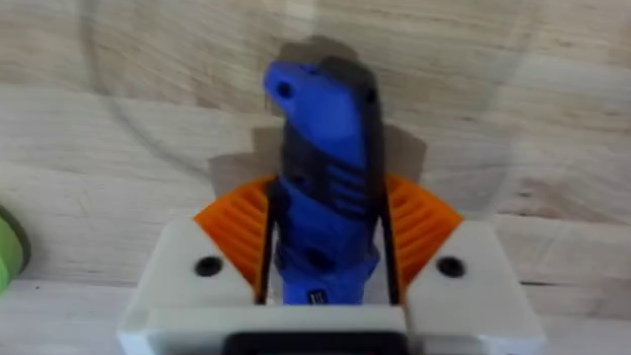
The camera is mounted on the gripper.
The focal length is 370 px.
### What distance separates the surface at (x=313, y=267) from the screwdriver at (x=324, y=176)? Tell me briefly.
As the crow flies, the surface at (x=313, y=267) to the screwdriver at (x=324, y=176) is 2.0 in.

### If I'm looking through this camera, how far away is the screwdriver at (x=324, y=176)? Tell me briefly.
From the lens, the screwdriver at (x=324, y=176) is about 6.8 in away.

### How far is the surface at (x=599, y=92) from me, looking through this camera? Tell me briefly.
The range from the camera to the surface at (x=599, y=92) is 7.0 in.

### Quick one: depth of the surface at (x=122, y=33)? Tell me briefly.
In this image, the depth of the surface at (x=122, y=33) is roughly 6.2 in.

